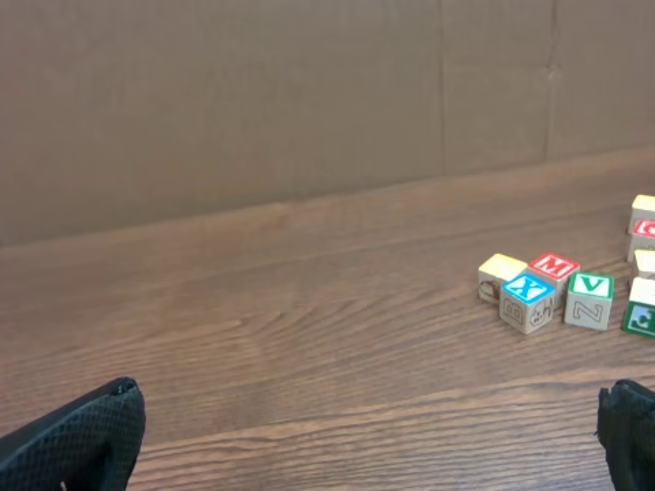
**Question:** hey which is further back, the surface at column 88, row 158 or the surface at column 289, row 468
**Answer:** the surface at column 88, row 158

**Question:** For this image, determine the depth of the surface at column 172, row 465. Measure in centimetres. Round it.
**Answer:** 29 centimetres

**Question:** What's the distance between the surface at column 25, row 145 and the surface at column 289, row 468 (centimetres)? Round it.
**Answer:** 57 centimetres

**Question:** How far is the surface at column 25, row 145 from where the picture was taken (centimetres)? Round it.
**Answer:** 61 centimetres

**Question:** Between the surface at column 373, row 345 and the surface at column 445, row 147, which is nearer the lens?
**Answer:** the surface at column 373, row 345

